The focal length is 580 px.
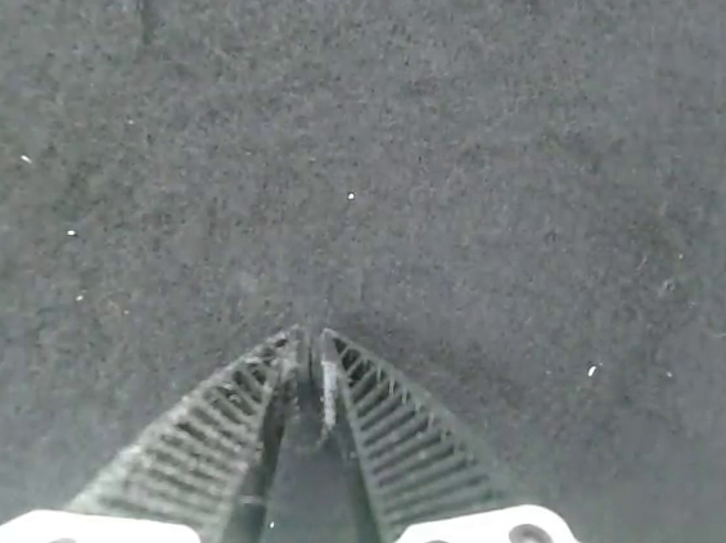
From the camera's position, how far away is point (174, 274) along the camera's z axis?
136 mm

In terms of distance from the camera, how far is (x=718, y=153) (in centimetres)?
16.2

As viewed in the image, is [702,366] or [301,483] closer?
[301,483]

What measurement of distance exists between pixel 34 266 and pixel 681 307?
0.531 feet

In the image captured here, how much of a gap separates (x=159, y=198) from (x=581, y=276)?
0.353 ft

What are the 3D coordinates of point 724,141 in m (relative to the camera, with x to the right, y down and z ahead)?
(0.099, -0.035, 0.162)

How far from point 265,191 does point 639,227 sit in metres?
0.098

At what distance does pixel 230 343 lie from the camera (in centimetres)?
13.7

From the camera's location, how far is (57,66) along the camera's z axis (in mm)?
134

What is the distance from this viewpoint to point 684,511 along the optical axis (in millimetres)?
155

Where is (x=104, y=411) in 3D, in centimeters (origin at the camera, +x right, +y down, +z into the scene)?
(-5.9, 3.2, 13.2)

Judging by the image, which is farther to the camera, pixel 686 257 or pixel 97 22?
pixel 686 257

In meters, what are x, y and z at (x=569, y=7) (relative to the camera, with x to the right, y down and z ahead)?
(0.055, -0.070, 0.156)

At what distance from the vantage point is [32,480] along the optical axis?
12.8 cm

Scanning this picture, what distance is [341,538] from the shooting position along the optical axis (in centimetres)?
12.9

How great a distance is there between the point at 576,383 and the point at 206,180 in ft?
0.348

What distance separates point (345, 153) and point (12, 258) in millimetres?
80

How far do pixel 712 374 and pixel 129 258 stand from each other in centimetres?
15.2

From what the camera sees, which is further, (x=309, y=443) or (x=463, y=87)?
(x=463, y=87)

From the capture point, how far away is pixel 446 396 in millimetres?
146

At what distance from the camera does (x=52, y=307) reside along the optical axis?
5.17 inches
